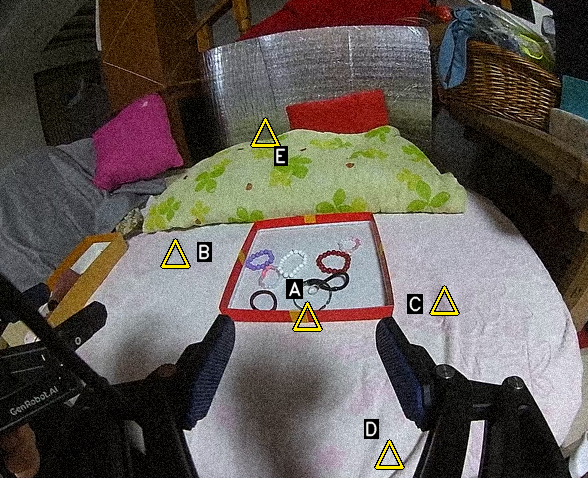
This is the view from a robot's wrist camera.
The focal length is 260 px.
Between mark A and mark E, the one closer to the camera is mark A.
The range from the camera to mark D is 0.20 m.
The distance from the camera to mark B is 0.60 m.
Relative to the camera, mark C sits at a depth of 0.36 m.
